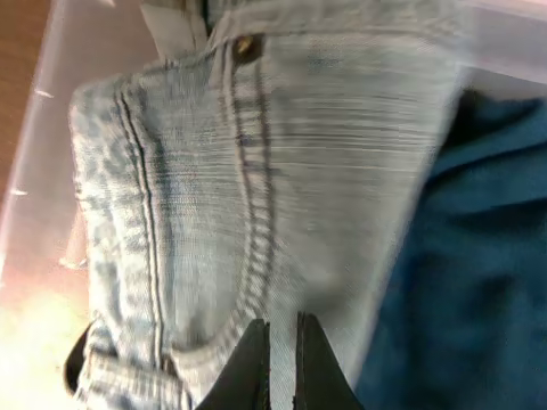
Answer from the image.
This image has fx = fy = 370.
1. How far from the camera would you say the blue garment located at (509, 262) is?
7.3 in
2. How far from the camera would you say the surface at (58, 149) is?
13.2 in
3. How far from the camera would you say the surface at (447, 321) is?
7.7 in
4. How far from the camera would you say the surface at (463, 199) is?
7.6 in
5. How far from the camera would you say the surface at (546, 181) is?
7.1 in
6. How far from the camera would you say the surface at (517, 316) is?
7.2 in
